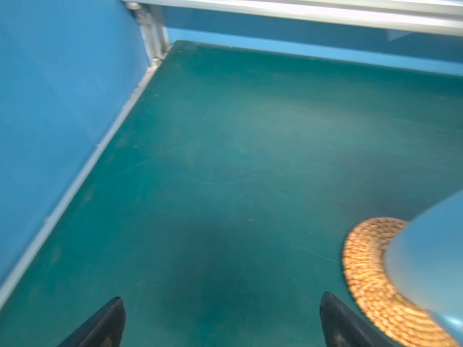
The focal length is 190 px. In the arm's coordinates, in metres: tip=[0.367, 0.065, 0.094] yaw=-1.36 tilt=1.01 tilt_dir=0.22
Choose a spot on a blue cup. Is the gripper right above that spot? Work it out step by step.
Blue cup: pixel (451, 255)
Spot straight below the gripper: (223, 296)
Gap right in the image ≈ 0.133 m
Gap up in the image ≈ 0.018 m
Image right, in the arm's axes = (cos(yaw), sin(yaw)) = (cos(-1.36), sin(-1.36)) = (0.209, -0.978)
Image up, in the arm's axes = (-sin(yaw), cos(yaw)) = (0.978, 0.209)
Move = gap right × image right + gap up × image up = 0.133 × (0.209, -0.978) + 0.018 × (0.978, 0.209) = (0.045, -0.126) m
Target = tip + move = (0.367, 0.065) + (0.045, -0.126) = (0.412, -0.061) m
Distance to move = √(0.045² + (-0.126)²) = 0.134 m
Lined up (within 0.02 m)? 0.134 ≥ 0.02, so no
